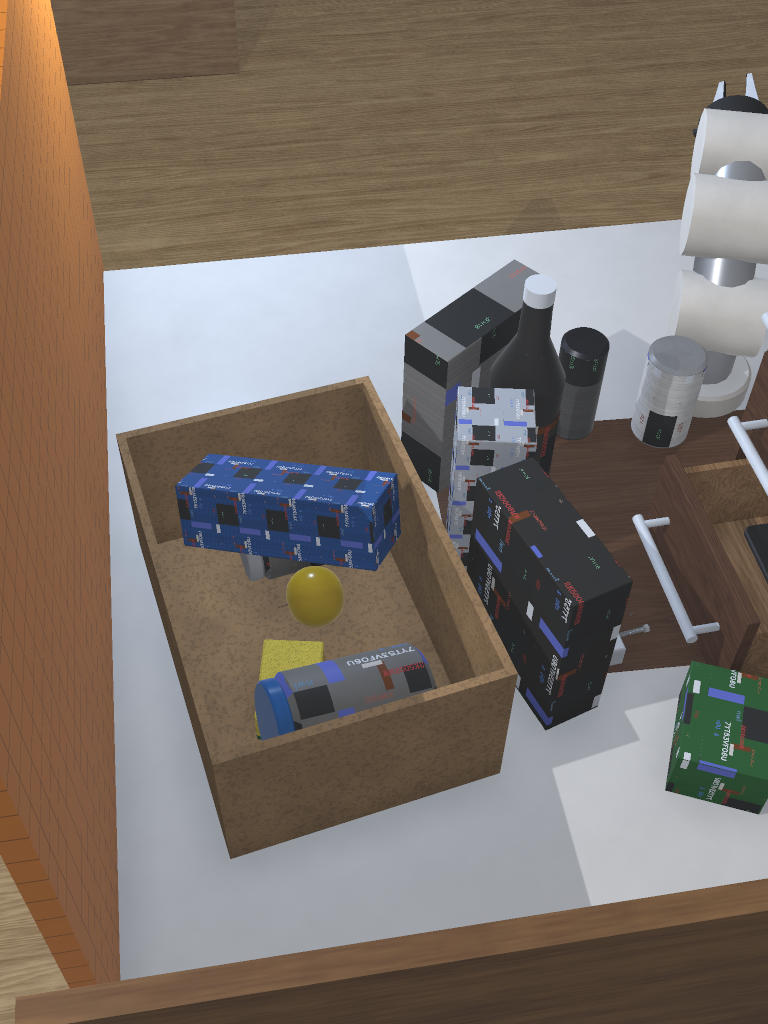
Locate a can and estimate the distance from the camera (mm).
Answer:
(669,391), 1337 mm

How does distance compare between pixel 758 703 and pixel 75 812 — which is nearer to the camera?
pixel 75 812

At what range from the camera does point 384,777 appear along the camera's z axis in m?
1.058

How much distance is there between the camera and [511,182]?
3124mm

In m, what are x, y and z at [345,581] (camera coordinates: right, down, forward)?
(-0.041, 0.073, 1.272)

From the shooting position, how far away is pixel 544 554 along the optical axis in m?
1.043

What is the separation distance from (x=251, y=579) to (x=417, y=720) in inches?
11.39

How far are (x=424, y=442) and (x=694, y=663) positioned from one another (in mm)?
377

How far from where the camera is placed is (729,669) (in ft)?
3.728

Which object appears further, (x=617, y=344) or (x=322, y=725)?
(x=617, y=344)

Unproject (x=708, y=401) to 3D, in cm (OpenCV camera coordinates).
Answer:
(38.0, -13.0, 141.7)

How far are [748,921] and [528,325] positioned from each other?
0.591 metres

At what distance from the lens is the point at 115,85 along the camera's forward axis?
340.0cm

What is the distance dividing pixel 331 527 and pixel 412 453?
10.89 inches

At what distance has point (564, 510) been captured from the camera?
107.6 centimetres

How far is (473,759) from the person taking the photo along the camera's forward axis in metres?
1.092

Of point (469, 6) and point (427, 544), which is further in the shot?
point (469, 6)

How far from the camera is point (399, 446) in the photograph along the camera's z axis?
117.0 centimetres
